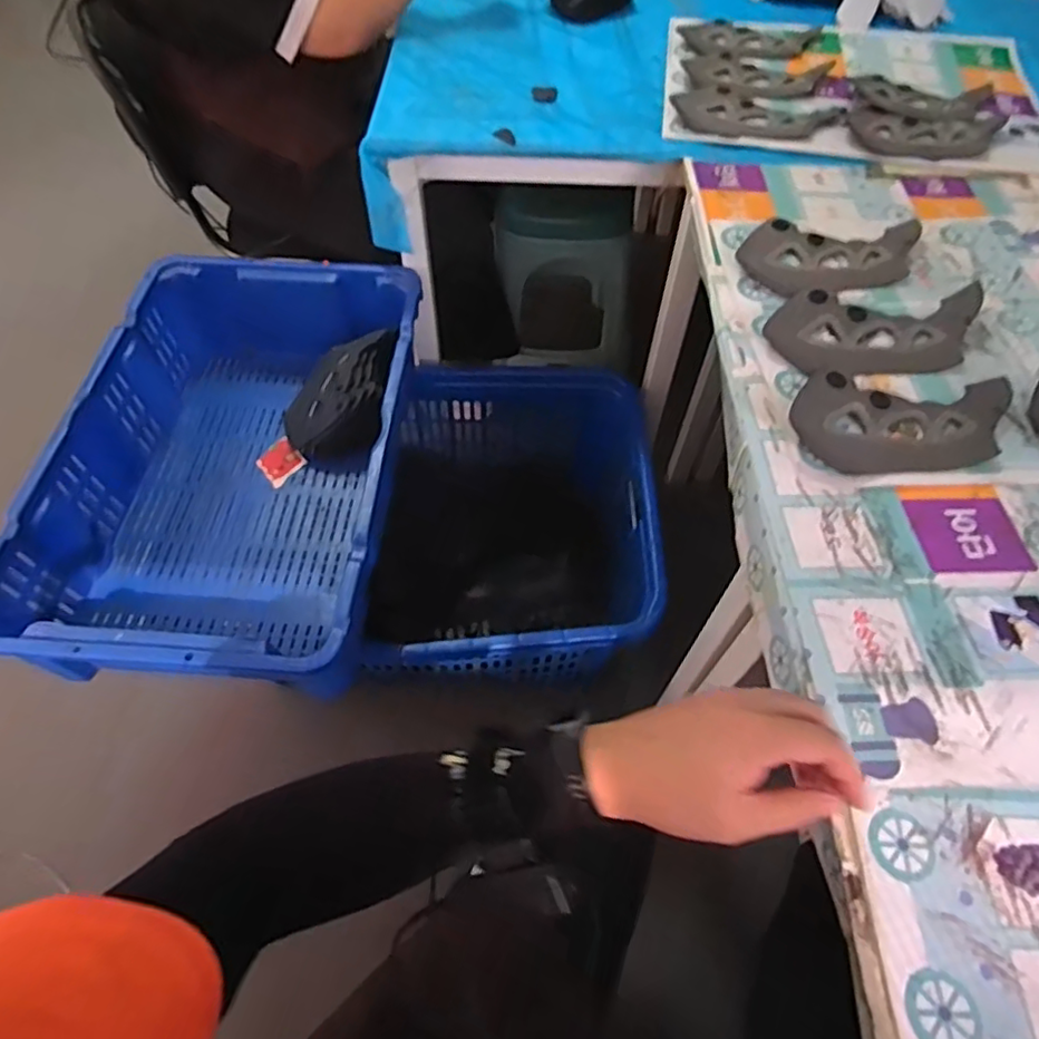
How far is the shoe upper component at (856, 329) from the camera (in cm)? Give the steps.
Endpoints: (761, 332), (972, 322)
Real size ≈ 21.1 cm
Size in the image = √((972 - 761)² + (332 - 322)²) = 211 px
Focal length ≈ 650 px
Depth = focal length · real size / size in the image = 650 · 21.1 / 211 = 65.0 cm
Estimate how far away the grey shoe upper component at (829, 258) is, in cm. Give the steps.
Endpoints: (736, 257), (909, 258)
Real size ≈ 19.3 cm
Size in the image = √((909 - 736)² + (258 - 257)²) = 173 px
Depth = focal length · real size / size in the image = 650 · 19.3 / 173 = 72.5 cm
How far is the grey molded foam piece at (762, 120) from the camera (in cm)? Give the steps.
Endpoints: (669, 101), (841, 119)
Real size ≈ 23.5 cm
Size in the image = √((841 - 669)² + (119 - 101)²) = 173 px
Depth = focal length · real size / size in the image = 650 · 23.5 / 173 = 88.3 cm
